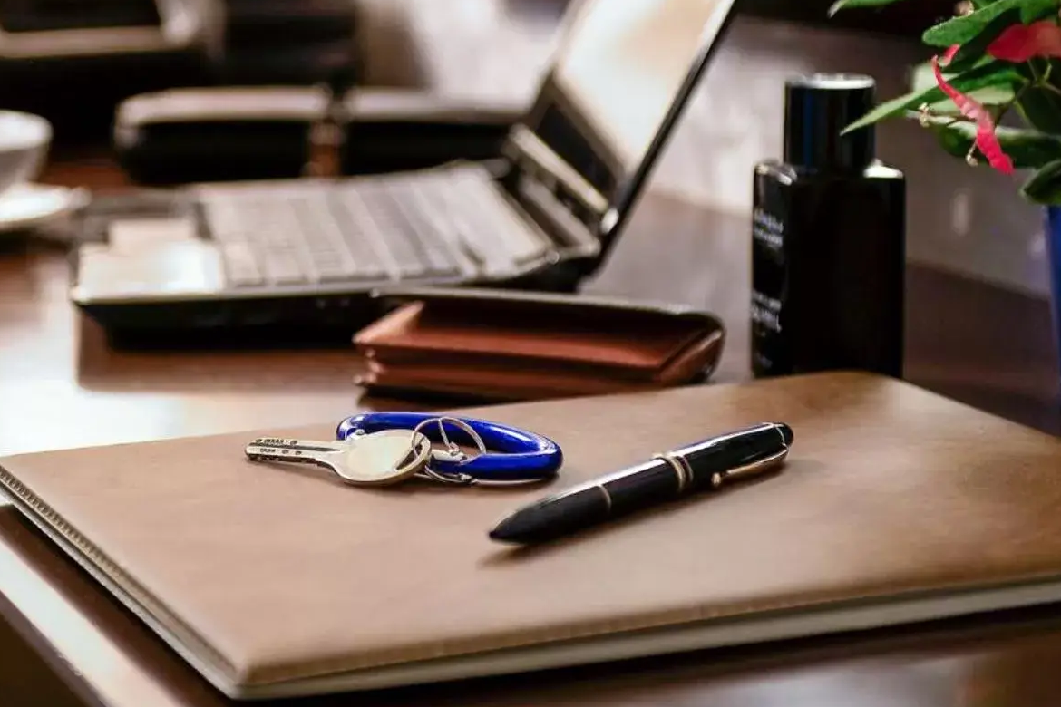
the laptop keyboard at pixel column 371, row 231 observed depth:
1.71 m
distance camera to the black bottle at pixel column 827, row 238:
1.41 m
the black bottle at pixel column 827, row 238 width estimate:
0.07 m
